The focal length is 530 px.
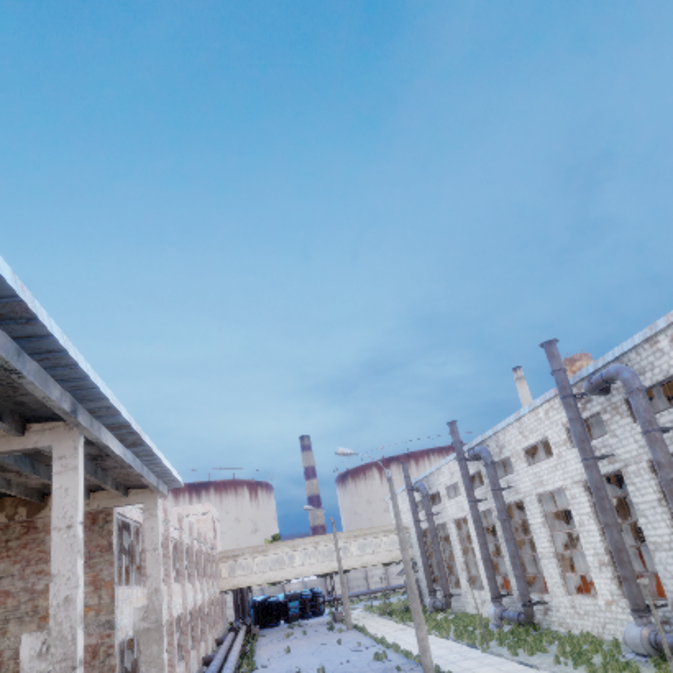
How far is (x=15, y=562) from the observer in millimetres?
14141

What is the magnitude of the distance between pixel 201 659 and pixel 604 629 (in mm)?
21088

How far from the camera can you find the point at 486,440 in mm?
33751

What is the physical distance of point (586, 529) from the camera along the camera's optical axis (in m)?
24.4

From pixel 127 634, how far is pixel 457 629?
74.8 ft

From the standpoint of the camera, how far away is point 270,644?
4095 centimetres

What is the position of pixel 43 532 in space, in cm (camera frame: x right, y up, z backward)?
(-843, -569, -1455)

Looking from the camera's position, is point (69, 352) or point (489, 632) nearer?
point (69, 352)

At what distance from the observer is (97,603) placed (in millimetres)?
13982

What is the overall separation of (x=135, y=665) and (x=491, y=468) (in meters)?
21.9

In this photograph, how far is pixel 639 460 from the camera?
2080 centimetres

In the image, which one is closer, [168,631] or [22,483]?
[22,483]

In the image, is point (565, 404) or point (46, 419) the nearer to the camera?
point (46, 419)

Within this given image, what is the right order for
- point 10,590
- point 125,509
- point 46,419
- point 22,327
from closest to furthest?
point 22,327, point 46,419, point 10,590, point 125,509

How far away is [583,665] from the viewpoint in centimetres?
1984

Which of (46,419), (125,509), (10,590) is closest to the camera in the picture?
(46,419)

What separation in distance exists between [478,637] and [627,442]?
50.8 ft

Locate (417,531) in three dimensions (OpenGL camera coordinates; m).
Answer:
(7.18, -17.48, -45.91)

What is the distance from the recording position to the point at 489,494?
33916mm

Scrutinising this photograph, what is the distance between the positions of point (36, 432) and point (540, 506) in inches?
1050

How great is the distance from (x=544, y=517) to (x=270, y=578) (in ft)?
99.8

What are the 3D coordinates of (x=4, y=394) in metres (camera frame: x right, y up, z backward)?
(-4.74, -0.86, -7.32)

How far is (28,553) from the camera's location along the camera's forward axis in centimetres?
1427
